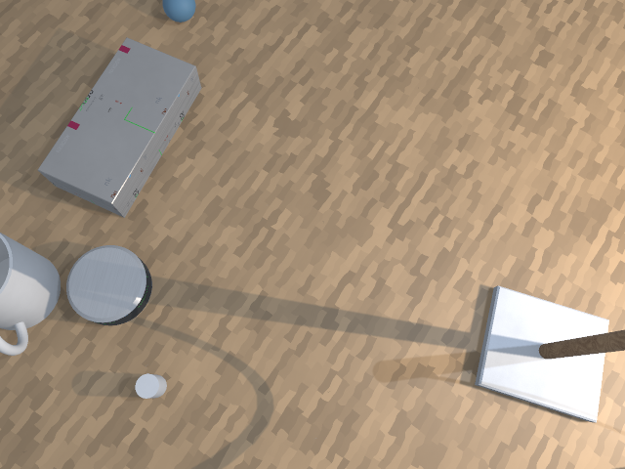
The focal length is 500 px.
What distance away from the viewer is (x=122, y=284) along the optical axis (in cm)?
52.9

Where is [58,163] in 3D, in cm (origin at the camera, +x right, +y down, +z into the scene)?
(-28.6, -8.0, 55.2)

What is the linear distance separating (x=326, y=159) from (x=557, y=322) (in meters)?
0.324

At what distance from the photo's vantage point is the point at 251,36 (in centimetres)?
67.4

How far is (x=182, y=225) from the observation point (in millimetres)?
589

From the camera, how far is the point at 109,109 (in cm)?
57.5

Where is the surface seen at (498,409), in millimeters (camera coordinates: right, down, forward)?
(201, 190, 551)

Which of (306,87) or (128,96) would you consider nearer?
(128,96)

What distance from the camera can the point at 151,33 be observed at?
26.21 inches

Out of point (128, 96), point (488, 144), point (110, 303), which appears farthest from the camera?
point (488, 144)

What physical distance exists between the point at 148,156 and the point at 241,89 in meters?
0.155

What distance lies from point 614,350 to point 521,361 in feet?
0.401

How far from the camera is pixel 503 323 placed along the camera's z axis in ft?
1.850

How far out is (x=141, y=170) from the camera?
0.576 meters

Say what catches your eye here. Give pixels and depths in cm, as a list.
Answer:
- box (122,127): 57.0 cm
- cylinder (150,386): 49.9 cm
- can (108,285): 52.8 cm

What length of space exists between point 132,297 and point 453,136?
436 mm

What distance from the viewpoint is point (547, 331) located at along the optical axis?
0.565m

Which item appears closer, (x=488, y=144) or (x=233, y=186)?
(x=233, y=186)
